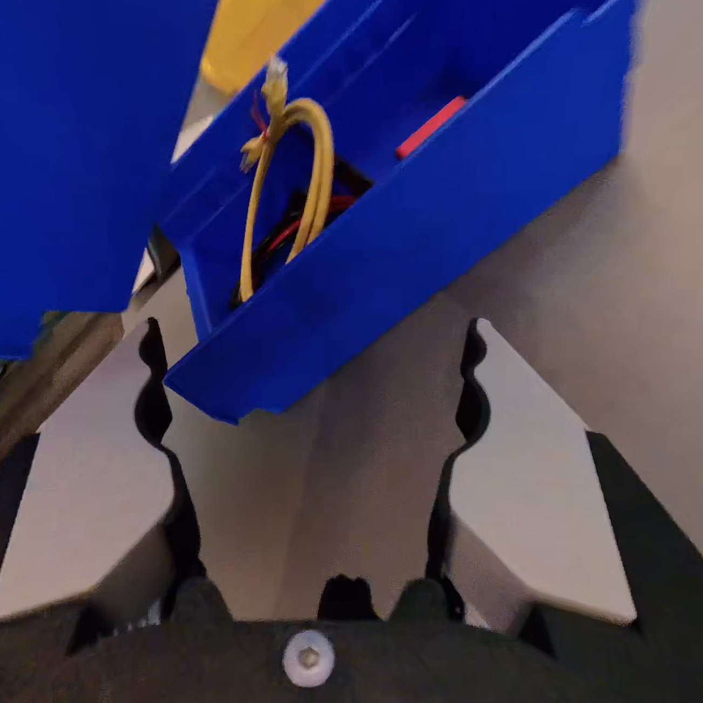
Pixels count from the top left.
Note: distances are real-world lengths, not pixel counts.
Now find how far the spot at pixel (75, 432) is from the spot at pixel (208, 552). 9.8in
Find the distance between the spot at pixel (59, 259) and the camera. 4.6in
which one is more distant the spot at pixel (75, 432) or the spot at pixel (208, 552) The spot at pixel (208, 552)
Estimate depth: the spot at pixel (296, 322). 9.3in
what depth is the spot at pixel (633, 483) at 3.2in
Along the viewing direction, how far away is the spot at pixel (677, 215)? 9.1in
Find the distance between the spot at pixel (59, 259) and the spot at pixel (633, 483). 5.7in
I'd like to know the distance between the spot at pixel (677, 215) and the spot at pixel (223, 337). 9.2in
